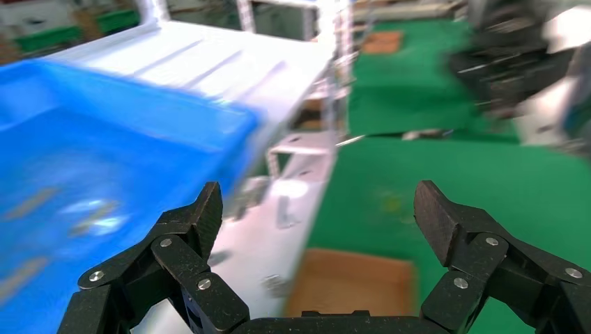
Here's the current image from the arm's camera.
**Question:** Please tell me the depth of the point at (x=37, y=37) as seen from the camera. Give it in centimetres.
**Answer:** Roughly 284.7 centimetres from the viewpoint.

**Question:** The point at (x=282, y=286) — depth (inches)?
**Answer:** I'd estimate 24.7 inches.

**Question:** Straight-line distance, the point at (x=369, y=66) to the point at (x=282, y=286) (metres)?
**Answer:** Around 1.175 metres, point to point.

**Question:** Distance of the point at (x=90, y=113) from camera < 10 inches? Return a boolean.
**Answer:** False

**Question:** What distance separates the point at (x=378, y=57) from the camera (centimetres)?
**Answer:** 154.9 centimetres or so.

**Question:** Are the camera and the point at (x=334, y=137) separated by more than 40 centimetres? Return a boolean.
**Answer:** True

